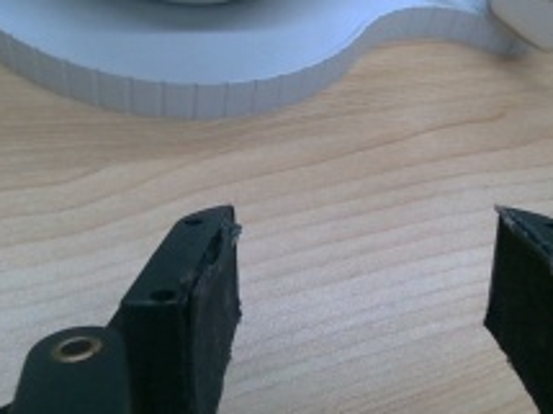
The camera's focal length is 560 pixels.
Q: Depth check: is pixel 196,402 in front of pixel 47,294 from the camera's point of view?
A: yes
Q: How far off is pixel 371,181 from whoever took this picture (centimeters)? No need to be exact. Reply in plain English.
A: The camera sees pixel 371,181 at a depth of 19 centimeters.
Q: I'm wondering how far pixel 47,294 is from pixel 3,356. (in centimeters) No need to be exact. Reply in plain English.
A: Taking depth into account, pixel 3,356 and pixel 47,294 are 2 centimeters apart.
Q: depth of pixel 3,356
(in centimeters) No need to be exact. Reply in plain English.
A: Looking through the camera, pixel 3,356 is about 14 centimeters away.
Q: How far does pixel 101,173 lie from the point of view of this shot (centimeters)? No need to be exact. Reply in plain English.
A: The estimated depth of pixel 101,173 from the camera is 17 centimeters.
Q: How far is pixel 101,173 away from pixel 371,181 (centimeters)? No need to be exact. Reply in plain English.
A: The 3D distance between pixel 101,173 and pixel 371,181 comes to 9 centimeters.
